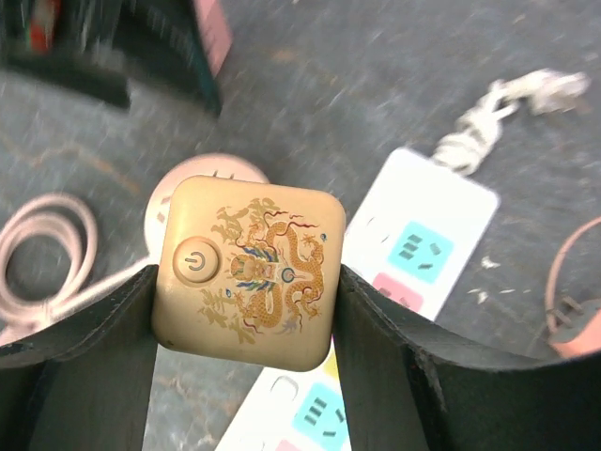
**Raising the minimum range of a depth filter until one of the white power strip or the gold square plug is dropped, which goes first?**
the gold square plug

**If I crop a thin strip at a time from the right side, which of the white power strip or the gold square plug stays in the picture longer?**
the gold square plug

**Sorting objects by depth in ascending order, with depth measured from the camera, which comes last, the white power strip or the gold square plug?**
the white power strip

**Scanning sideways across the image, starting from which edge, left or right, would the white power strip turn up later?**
left

